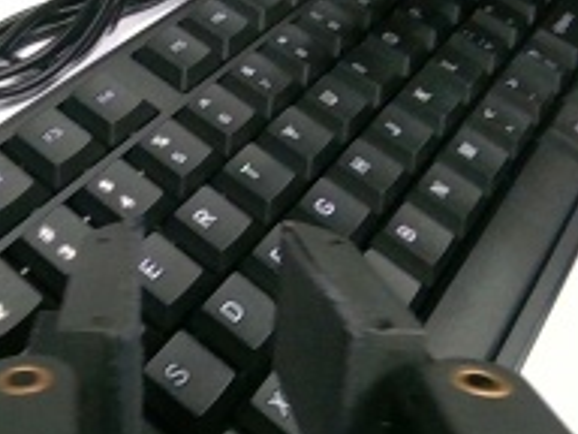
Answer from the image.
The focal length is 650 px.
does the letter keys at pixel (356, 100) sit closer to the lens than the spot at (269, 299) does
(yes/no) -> no
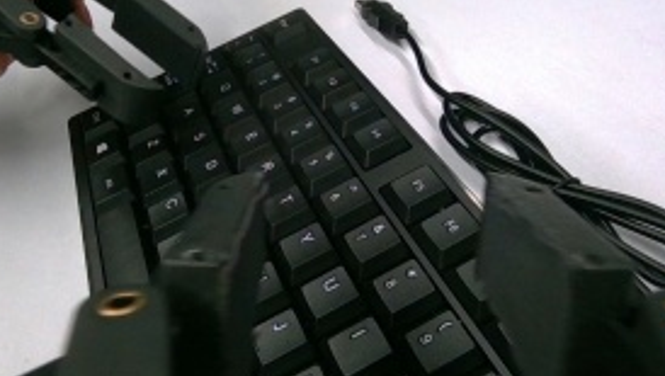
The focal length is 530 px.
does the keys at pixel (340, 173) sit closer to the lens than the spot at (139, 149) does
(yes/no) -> yes
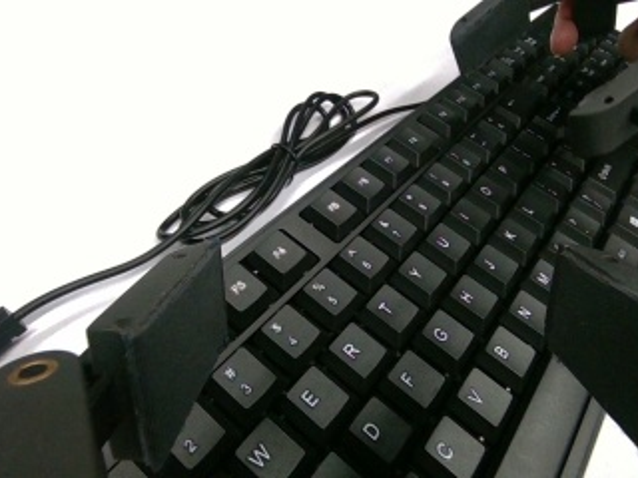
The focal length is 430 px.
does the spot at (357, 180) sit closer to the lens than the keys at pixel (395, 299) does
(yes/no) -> no
